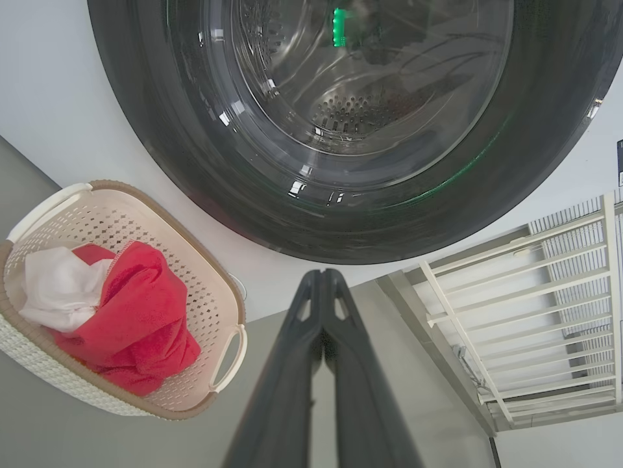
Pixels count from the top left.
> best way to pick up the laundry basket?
Grip it by one of the handles on its rim and keep it level so the clothes don't spill out.
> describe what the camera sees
A gripper points toward the round dark glass door of a white washing machine, with a beige basket of red and white laundry on the left and a white slatted rack or railing on the right.
> Find the distance between the white railing seen at (x=523, y=293) and the camera. Roughly is fine.
Approximately 159cm.
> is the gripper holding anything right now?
No, there's nothing between the gripper's fingers.
> I want to know how far the white railing seen at (x=523, y=293) is from point (x=557, y=130). Roughly is fine.
161cm or so.
> Can you see whether point (x=589, y=420) or point (x=297, y=177) is farther from the camera?
Point (x=589, y=420) is more distant.
> depth from camera for point (x=557, y=130)
Roughly is fine.
The camera is 30cm from point (x=557, y=130).
